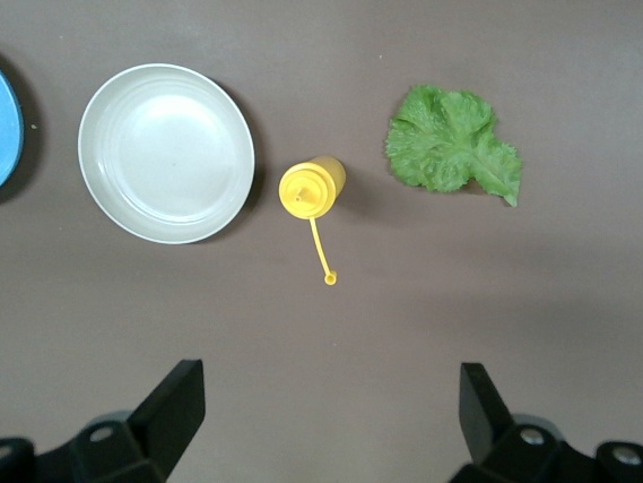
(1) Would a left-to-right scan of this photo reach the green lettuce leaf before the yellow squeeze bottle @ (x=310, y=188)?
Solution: no
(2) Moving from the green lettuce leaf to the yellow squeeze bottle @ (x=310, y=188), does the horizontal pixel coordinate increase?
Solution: no
